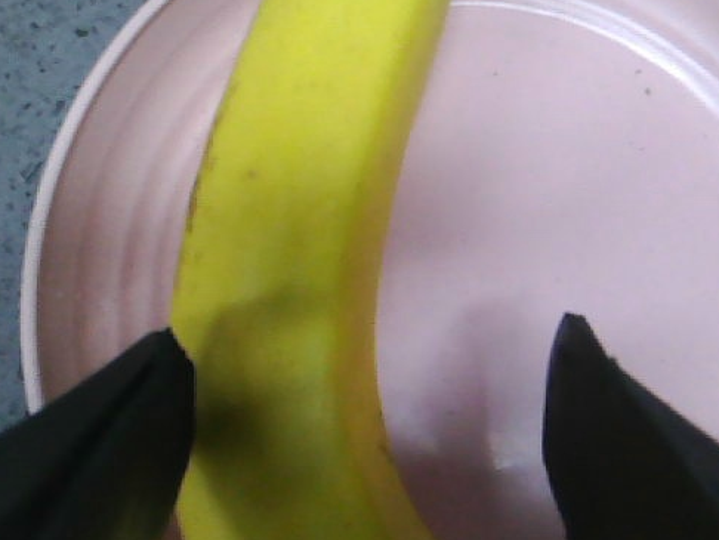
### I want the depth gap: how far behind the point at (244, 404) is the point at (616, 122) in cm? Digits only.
6.7

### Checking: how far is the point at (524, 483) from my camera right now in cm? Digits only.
16.8

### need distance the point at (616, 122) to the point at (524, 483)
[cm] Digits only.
9.4

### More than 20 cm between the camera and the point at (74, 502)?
No

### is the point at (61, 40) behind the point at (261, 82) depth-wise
Yes

